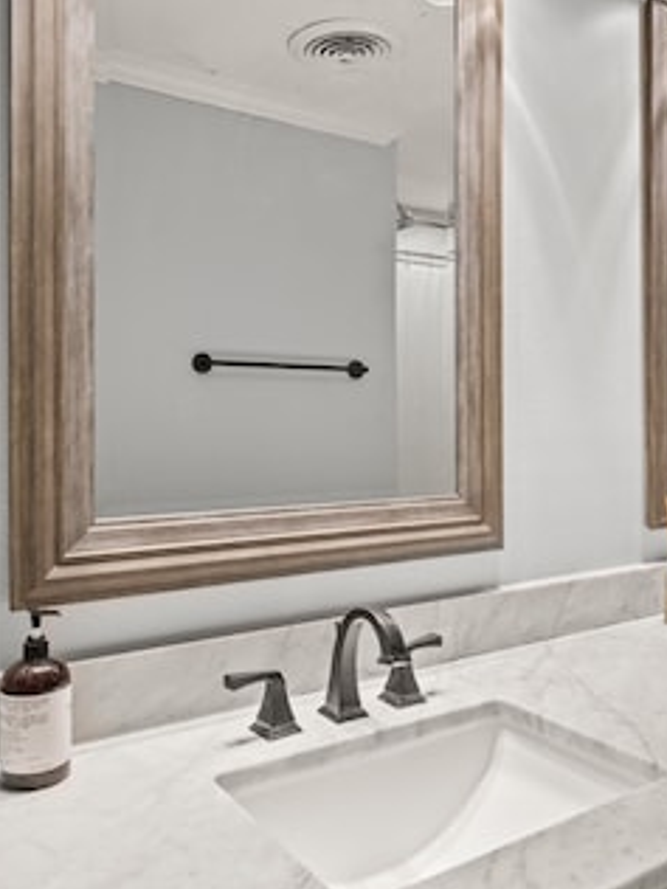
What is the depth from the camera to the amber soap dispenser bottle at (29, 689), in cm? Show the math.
Edge pixels: (36, 610), (34, 790)
Physical size across the view ≈ 19.3 cm
Apparent size = √((36 − 34)² + (790 − 610)²) = 180 px
Focal length ≈ 850 px
Distance from the camera = focal length × physical size / apparent size = 850 × 19.3 / 180 = 91.1 cm
